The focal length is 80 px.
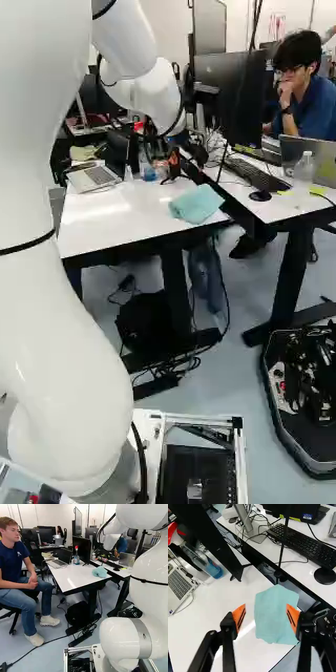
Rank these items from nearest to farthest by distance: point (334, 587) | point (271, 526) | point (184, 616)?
point (334, 587) → point (184, 616) → point (271, 526)

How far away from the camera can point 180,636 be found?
0.442 meters

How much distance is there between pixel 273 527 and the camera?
0.533 meters

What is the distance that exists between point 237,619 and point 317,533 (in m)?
0.618

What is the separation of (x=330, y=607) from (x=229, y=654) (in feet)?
1.272

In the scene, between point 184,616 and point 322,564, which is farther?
point 184,616

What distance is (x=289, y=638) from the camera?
28.0 cm

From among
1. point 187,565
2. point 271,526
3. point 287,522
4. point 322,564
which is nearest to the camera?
point 287,522

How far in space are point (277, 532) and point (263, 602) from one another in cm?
43.1

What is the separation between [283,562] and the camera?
1.409 feet

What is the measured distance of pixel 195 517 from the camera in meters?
0.219

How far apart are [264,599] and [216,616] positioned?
248mm

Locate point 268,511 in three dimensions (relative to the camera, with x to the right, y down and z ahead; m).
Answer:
(0.125, -0.579, 0.635)

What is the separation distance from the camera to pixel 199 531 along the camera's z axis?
234mm

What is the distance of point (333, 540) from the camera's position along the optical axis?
381mm

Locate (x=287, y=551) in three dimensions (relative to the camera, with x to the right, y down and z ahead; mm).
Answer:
(201, -207, 450)

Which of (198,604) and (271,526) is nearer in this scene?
(198,604)

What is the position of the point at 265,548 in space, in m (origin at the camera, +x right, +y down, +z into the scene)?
(0.086, -0.241, 0.510)

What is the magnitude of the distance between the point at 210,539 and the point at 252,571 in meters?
0.252

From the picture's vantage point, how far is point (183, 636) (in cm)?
43.8

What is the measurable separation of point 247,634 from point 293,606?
22.3 cm

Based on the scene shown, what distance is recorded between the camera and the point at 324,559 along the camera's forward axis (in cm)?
33.6

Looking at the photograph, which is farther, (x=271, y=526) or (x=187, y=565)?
(x=187, y=565)
